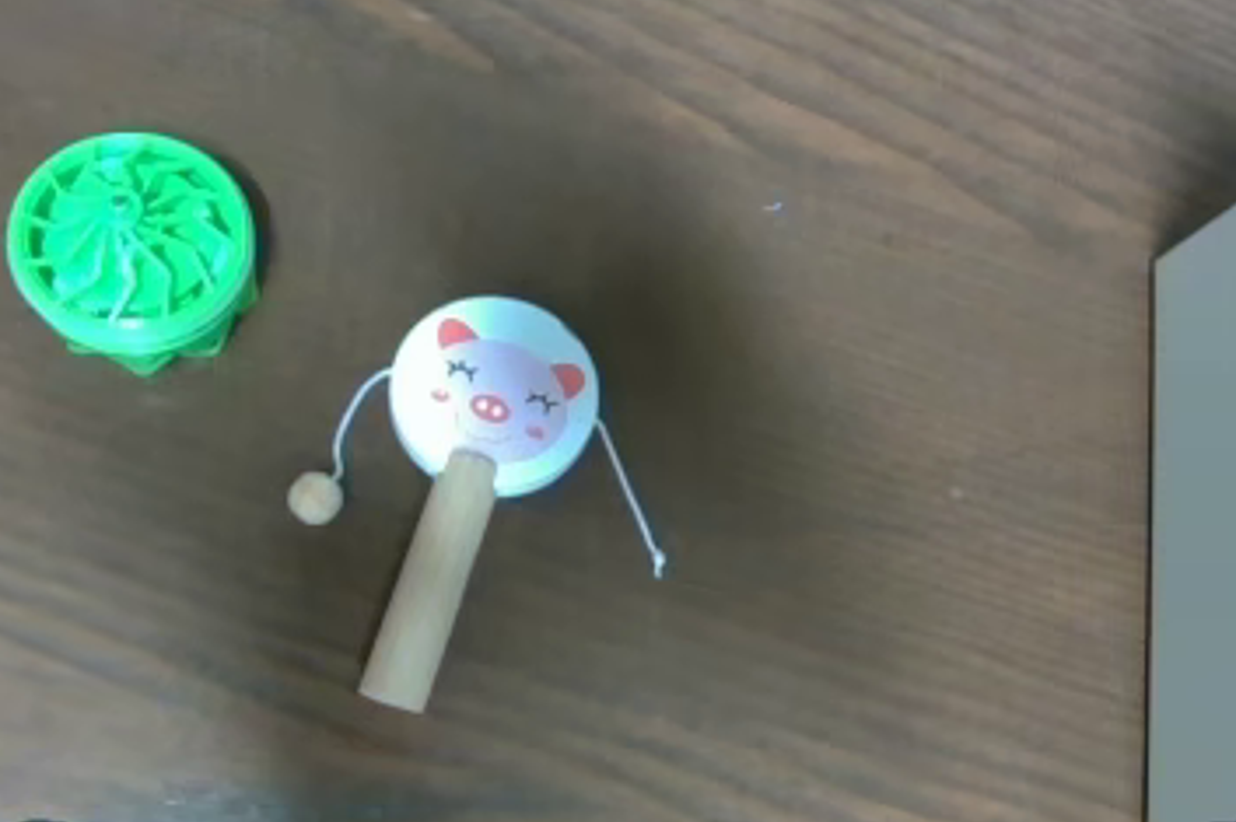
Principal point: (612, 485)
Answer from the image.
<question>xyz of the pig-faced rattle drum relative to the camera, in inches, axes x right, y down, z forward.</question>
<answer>(-1.2, -1.0, 10.7)</answer>
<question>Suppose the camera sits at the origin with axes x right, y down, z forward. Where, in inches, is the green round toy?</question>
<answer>(-4.2, -2.3, 9.7)</answer>
